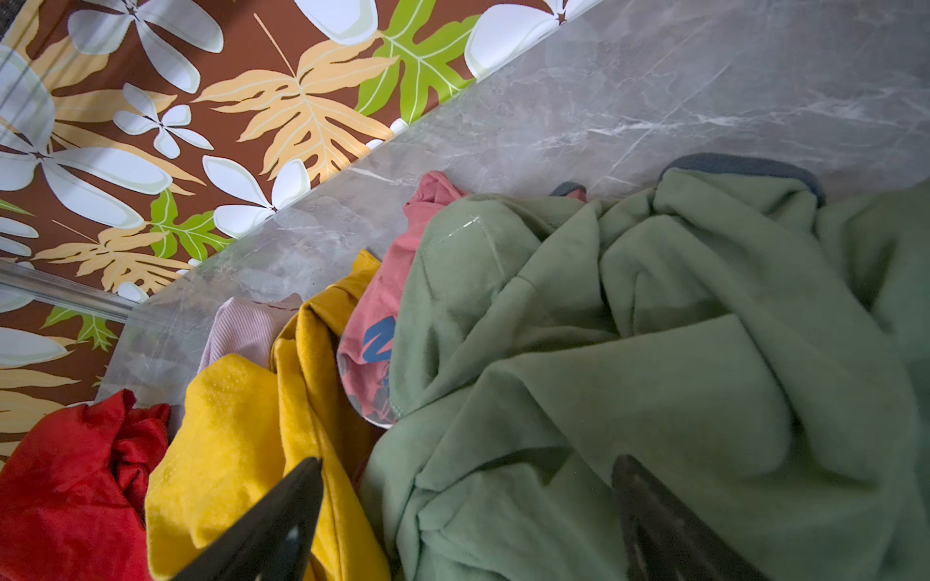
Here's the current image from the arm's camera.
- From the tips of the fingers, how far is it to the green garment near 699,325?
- 0.092 m.
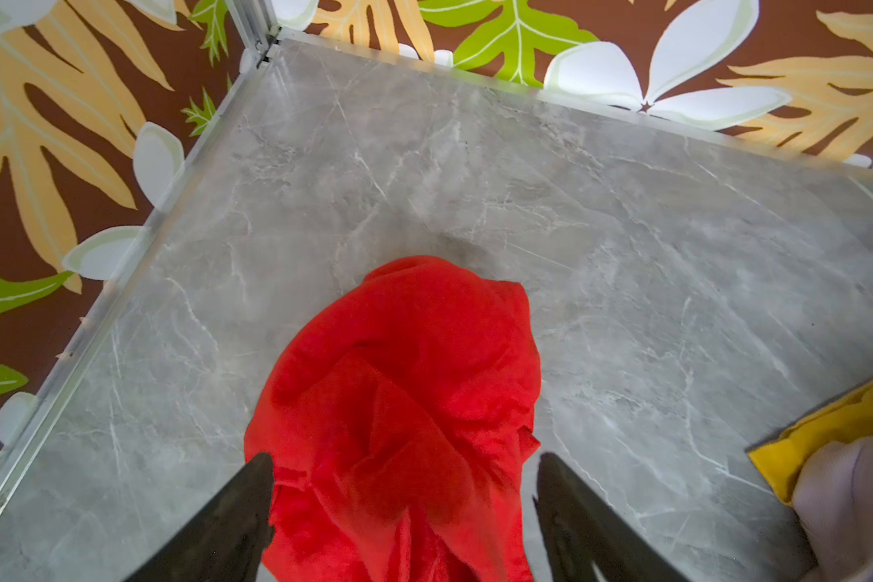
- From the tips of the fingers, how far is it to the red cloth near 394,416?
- 0.056 m.
